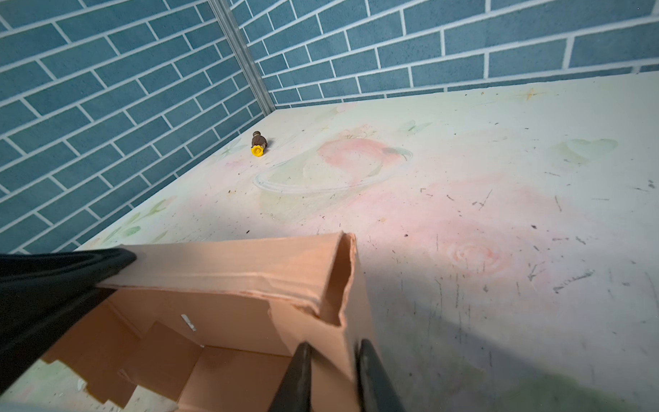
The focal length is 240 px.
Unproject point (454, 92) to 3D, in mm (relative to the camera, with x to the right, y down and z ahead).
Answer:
(209, -176, 409)

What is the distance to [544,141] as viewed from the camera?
0.25m

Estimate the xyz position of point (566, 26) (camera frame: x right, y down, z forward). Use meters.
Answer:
(0.288, -0.205, 0.301)

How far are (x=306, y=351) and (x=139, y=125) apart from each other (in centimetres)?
72.3

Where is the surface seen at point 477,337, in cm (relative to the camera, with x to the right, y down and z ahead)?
(9.1, 7.6, 14.7)

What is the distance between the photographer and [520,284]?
160mm

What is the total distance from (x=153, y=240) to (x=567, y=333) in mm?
511

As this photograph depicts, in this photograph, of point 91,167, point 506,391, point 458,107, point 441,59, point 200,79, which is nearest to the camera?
point 506,391

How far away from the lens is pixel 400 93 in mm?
495

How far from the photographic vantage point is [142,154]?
611 millimetres

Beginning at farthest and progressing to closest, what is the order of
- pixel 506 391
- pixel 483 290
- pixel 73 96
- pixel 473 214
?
1. pixel 73 96
2. pixel 473 214
3. pixel 483 290
4. pixel 506 391

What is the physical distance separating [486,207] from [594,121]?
0.16m

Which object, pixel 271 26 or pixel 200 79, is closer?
pixel 271 26

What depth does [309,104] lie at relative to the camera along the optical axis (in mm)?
698

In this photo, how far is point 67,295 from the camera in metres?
0.10

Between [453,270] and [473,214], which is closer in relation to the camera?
[453,270]

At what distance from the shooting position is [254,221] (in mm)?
338

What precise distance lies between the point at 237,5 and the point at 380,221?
706mm

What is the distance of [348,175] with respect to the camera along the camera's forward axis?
1.106 ft

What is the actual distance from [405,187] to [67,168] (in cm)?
69.4

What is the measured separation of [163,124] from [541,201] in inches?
30.13

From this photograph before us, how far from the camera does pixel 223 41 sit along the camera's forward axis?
701 millimetres

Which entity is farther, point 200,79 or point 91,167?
point 200,79
